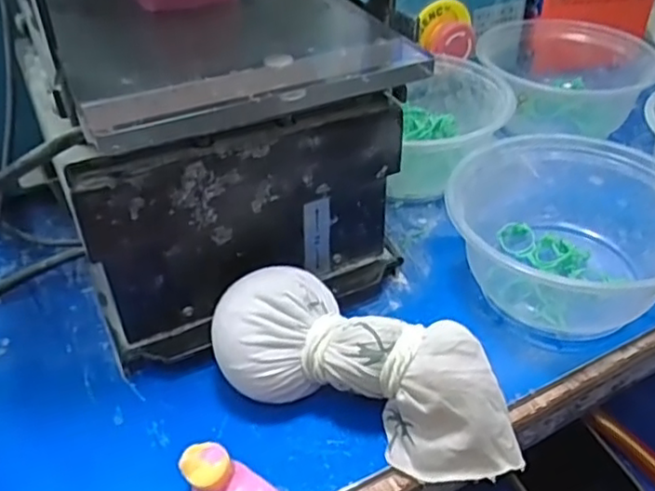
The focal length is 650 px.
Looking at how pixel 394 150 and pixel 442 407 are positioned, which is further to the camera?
pixel 394 150

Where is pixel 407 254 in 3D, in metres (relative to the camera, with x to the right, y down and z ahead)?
(0.050, 0.005, 0.401)

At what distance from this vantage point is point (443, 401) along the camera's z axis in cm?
27.8

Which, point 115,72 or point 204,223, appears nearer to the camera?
point 115,72

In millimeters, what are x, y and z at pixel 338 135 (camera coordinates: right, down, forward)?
(5, -52, 310)

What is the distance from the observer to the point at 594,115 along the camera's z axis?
1.616ft

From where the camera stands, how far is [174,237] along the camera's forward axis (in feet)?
0.994

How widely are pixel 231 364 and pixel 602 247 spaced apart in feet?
0.758

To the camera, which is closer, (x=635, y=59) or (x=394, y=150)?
(x=394, y=150)

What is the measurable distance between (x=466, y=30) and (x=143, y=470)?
377mm

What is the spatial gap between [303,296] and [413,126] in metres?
0.207

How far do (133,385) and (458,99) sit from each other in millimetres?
305

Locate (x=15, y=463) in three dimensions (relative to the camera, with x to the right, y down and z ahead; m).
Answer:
(-0.139, 0.097, 0.298)

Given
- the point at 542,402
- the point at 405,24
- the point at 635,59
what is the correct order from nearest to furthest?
the point at 405,24 < the point at 542,402 < the point at 635,59

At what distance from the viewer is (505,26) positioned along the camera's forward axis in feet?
1.753

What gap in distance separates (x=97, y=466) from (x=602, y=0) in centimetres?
52.6

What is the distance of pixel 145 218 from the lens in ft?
0.943

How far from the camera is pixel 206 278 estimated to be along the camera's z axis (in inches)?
12.92

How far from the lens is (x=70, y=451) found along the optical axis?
30.2 centimetres

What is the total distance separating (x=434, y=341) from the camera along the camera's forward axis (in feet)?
0.929

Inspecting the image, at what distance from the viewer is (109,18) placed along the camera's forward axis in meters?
0.302

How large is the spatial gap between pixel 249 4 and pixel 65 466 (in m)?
0.228

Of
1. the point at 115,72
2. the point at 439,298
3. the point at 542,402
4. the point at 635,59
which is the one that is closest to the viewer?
the point at 115,72
